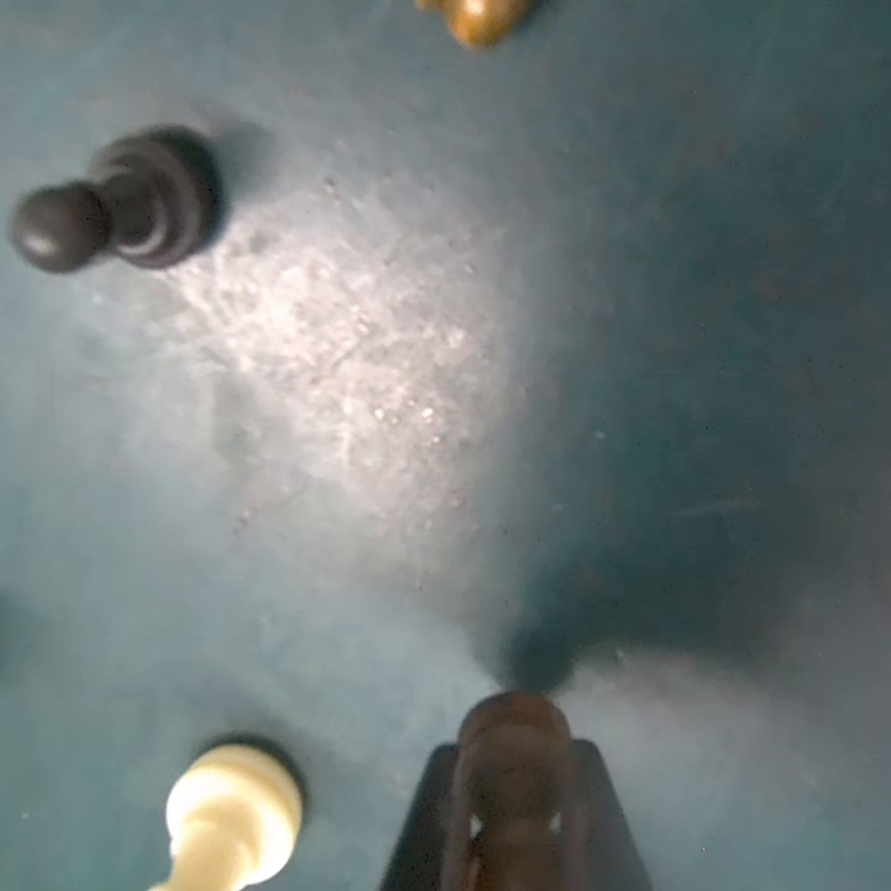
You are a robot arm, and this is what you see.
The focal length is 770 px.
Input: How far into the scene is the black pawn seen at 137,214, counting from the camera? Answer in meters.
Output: approx. 0.096m
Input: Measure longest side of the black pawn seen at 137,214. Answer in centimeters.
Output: approx. 2.6cm
